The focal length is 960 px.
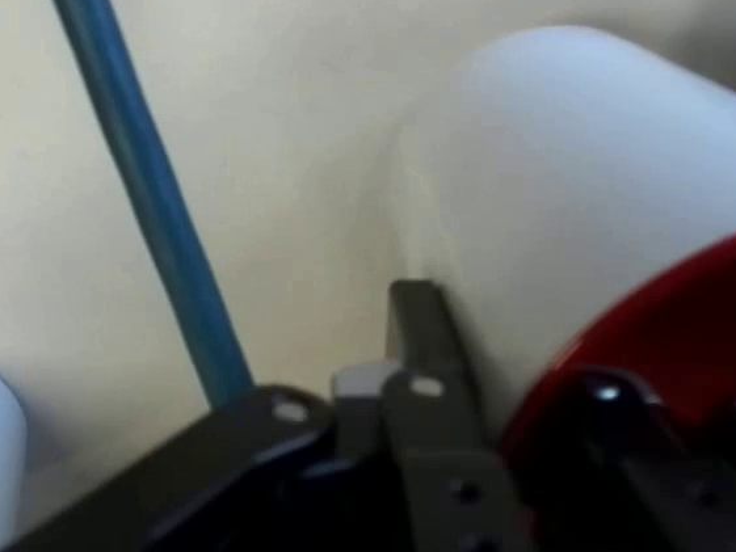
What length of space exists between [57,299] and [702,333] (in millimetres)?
164

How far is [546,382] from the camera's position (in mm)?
131

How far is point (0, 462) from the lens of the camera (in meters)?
0.257

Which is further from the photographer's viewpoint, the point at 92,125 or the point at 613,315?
the point at 92,125

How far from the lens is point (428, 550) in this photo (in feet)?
0.296

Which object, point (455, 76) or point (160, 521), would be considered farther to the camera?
point (455, 76)

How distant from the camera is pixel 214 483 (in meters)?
0.105

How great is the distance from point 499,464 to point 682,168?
0.193ft

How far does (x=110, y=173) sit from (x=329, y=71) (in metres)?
0.061

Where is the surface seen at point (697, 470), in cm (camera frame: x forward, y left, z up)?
(10.6, -3.4, -2.0)

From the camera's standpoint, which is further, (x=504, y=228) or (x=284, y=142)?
(x=284, y=142)

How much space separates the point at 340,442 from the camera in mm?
124

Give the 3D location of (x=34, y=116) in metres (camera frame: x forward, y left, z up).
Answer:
(0.225, 0.081, 0.039)

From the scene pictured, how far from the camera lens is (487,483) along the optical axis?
0.102 meters

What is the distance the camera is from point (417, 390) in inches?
5.07

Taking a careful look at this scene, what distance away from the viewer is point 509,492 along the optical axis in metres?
0.101

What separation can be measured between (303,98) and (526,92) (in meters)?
0.069

